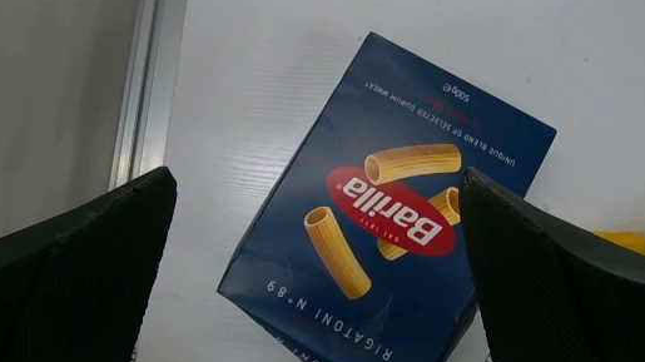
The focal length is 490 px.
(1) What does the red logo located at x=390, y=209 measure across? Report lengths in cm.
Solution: Just about 3.5 cm.
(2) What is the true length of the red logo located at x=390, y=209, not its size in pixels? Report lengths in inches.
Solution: Estimated 3.5 in.
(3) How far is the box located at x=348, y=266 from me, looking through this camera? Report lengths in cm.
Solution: About 29.9 cm.
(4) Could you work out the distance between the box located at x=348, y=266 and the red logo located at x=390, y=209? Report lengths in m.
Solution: approx 0.042 m
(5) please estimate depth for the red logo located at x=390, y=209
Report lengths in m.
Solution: About 0.302 m.
